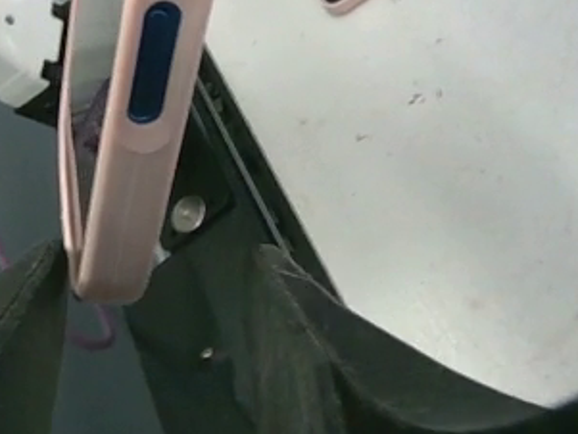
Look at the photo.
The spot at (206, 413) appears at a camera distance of 51.2 cm.
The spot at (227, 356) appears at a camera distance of 51.8 cm.
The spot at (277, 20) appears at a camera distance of 59.1 cm.
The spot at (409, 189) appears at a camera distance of 48.6 cm.
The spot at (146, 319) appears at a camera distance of 56.5 cm.
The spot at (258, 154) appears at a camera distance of 56.0 cm.
